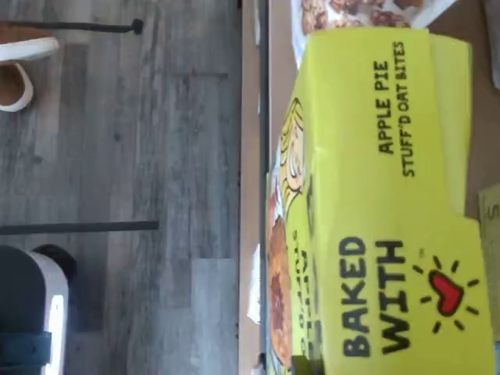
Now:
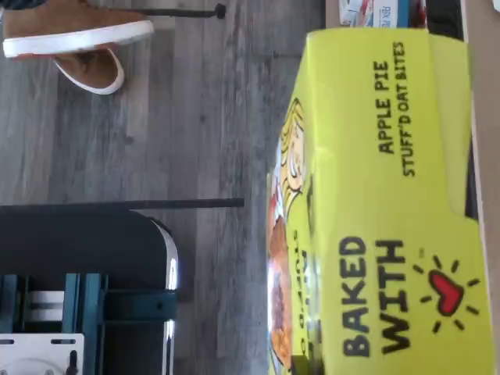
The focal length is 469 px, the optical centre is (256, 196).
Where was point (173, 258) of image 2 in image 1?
[56, 294]
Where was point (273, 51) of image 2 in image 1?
[192, 70]
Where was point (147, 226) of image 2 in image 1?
[25, 262]
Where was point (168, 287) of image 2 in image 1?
[47, 327]
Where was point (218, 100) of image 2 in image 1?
[133, 118]
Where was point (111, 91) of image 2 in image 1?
[17, 108]
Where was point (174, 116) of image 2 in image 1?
[86, 135]
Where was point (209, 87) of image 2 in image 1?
[125, 104]
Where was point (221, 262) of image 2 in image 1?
[133, 287]
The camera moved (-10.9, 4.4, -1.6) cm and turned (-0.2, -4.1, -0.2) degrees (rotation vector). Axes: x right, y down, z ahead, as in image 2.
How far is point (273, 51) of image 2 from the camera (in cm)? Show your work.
Same point in image 1: (192, 70)
Lens distortion: small
Without the rotation = (192, 70) rotated by (0.2, 4.1, 0.2) degrees = (226, 69)
Disparity in x = 226 − 273 = -47 px
Pixels from centre = 226 − 256 = -30 px
Depth = (focal length × move right − pixels from centre × move ahead) / disparity = (469 × (-10.9) − (-30) × (-1.6)) / (-47) = (-5112.1 − 48) / (-47) = -5160.1 / (-47) = 109.8 cm
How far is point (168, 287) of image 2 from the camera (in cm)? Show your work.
Same point in image 1: (47, 327)
Lens distortion: small
Without the rotation = (47, 327) rotated by (0.2, 4.1, 0.2) degrees = (86, 321)
Disparity in x = 86 − 168 = -82 px
Pixels from centre = 86 − 256 = -170 px
Depth = (focal length × move right − pixels from centre × move ahead) / disparity = (469 × (-10.9) − (-170) × (-1.6)) / (-82) = (-5112.1 − 272) / (-82) = -5384.1 / (-82) = 65.7 cm
